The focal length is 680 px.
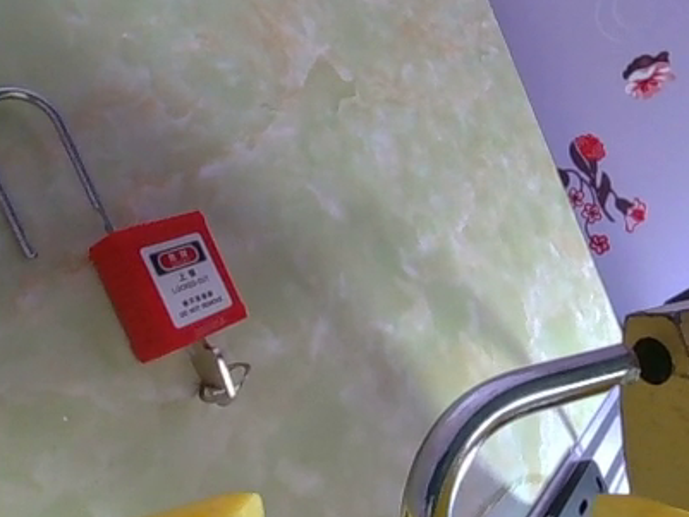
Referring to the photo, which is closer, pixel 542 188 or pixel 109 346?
pixel 109 346

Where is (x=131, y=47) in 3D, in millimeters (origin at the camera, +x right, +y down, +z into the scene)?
(-87, -87, 290)

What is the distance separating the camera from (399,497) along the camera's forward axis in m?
0.322

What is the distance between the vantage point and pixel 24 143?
24.4cm

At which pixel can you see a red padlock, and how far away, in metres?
(170, 285), 0.243 metres

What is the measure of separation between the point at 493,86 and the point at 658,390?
0.492 m

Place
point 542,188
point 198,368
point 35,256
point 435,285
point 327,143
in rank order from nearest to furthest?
1. point 35,256
2. point 198,368
3. point 327,143
4. point 435,285
5. point 542,188

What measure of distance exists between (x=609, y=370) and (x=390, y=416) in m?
0.246

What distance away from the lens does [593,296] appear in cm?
57.8

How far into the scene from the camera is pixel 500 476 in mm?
390

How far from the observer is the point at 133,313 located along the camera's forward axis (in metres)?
0.241

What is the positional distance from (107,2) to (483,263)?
27.4cm

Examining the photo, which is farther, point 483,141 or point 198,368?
point 483,141

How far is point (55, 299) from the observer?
0.234 m

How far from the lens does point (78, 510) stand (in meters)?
0.217

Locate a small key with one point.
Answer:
(220,373)

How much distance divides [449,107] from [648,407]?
40.7 centimetres

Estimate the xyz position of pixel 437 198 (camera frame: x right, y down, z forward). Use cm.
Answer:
(6.0, -3.9, 43.2)

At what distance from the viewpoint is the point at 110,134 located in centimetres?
27.0
